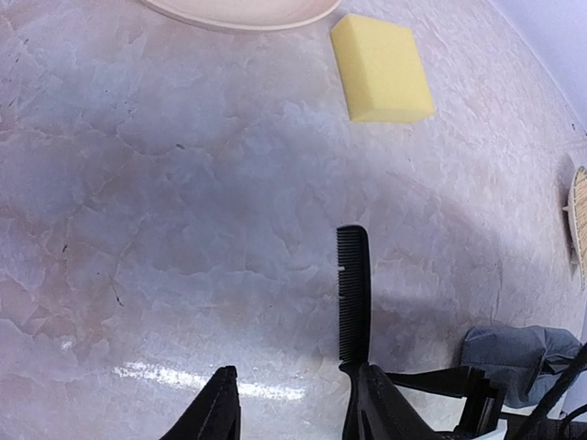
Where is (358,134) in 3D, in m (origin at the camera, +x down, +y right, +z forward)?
(-0.067, 0.049, 0.241)

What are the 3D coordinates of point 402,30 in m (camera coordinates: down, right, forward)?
(-0.161, 0.091, 0.232)

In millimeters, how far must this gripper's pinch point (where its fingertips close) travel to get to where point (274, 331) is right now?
113

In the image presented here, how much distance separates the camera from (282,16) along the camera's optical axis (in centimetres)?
21.1

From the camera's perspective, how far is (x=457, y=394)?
17.4 cm

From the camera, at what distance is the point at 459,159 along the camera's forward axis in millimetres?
296

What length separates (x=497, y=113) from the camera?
0.343 meters

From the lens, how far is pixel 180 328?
0.179 meters

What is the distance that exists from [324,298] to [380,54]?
0.185 metres

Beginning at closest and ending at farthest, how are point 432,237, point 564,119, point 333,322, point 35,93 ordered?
1. point 35,93
2. point 333,322
3. point 432,237
4. point 564,119

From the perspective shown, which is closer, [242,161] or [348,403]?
[242,161]

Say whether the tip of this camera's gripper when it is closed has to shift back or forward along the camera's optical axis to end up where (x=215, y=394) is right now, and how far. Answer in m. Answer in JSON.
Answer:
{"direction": "back", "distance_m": 0.019}

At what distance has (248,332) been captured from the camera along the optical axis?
197 mm

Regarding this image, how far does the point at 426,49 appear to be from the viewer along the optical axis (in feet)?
0.954

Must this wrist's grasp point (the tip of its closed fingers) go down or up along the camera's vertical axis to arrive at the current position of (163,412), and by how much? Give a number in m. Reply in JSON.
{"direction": "down", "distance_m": 0.070}

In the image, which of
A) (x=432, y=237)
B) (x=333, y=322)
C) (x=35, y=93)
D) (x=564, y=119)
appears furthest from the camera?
(x=564, y=119)

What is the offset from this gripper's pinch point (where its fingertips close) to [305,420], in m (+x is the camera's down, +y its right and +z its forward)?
(0.097, 0.007, 0.115)

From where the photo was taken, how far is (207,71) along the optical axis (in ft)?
0.638

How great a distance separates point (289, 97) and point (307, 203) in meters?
0.077

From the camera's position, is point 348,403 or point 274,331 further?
point 348,403

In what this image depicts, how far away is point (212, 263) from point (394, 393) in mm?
141

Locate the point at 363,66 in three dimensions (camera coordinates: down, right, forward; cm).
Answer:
(-11.1, 5.0, 21.1)

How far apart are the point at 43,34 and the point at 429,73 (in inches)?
13.33

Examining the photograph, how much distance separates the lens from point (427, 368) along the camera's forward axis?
0.263 m

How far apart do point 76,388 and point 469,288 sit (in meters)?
0.344

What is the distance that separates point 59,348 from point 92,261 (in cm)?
5.9

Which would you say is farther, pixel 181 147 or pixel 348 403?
pixel 348 403
